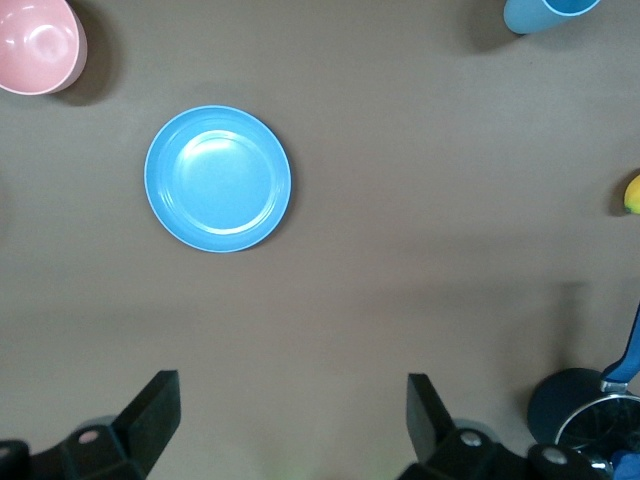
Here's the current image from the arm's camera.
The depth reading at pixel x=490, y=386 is 0.619 meters.
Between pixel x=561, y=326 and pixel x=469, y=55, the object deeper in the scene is pixel x=561, y=326.
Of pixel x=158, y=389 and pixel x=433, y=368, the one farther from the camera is pixel x=433, y=368.
